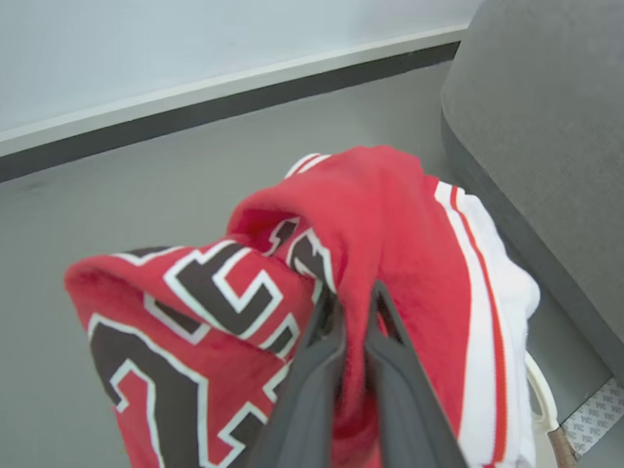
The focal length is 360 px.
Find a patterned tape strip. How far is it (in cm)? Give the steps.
Pixel: (596, 417)
Edges: (584, 404), (608, 431)
Size in the image = sqrt((608 - 584)^2 + (431 - 404)^2) = 36 px
Real size: about 4.4 cm
Depth = focal length * real size / size in the image = 360 * 4.4 / 36 = 44.0 cm
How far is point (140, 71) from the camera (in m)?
0.465
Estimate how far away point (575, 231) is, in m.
0.379
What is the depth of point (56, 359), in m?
0.395
